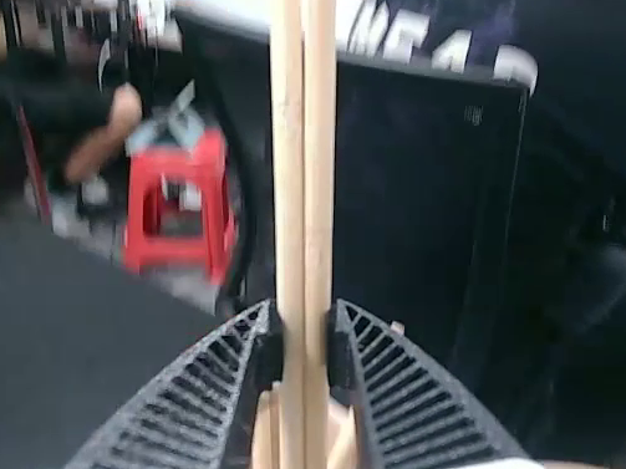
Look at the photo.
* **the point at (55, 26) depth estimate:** 6 feet
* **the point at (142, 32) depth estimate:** 7 feet
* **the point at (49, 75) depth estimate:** 6 feet
